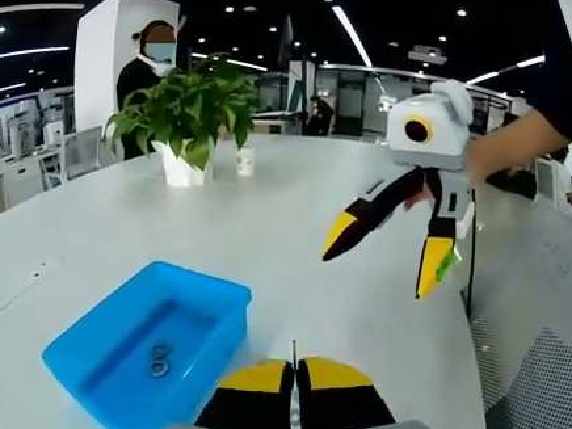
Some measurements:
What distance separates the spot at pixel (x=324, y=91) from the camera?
approximately 5.54 metres

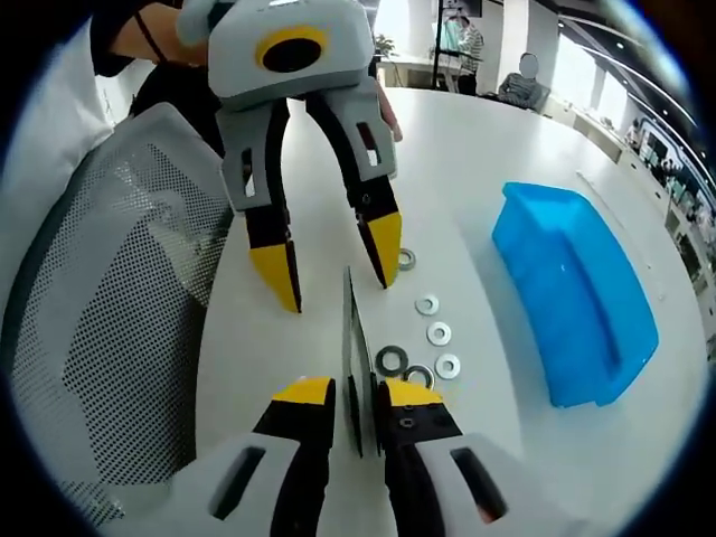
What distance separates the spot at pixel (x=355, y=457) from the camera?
approximately 0.10 metres

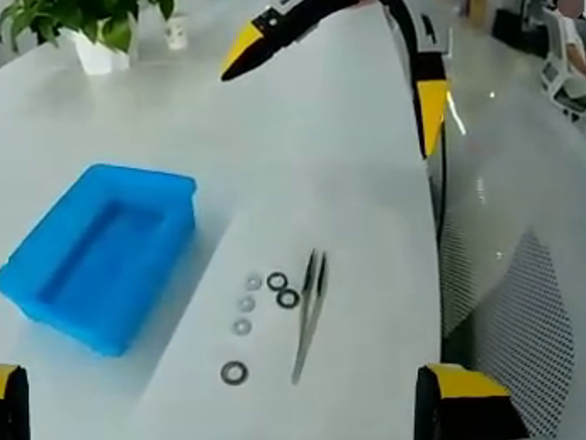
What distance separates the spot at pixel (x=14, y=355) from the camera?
approximately 0.22 metres

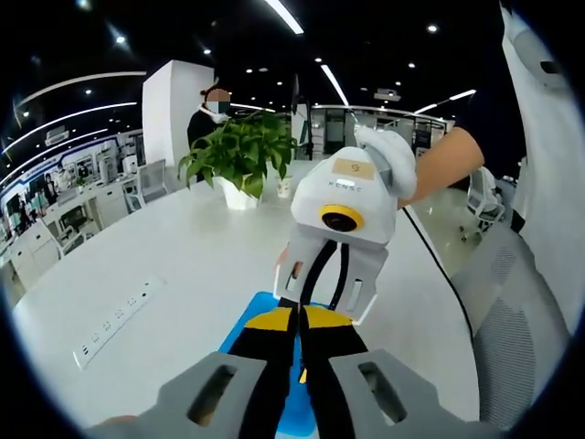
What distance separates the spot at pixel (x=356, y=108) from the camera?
approximately 4.87 metres

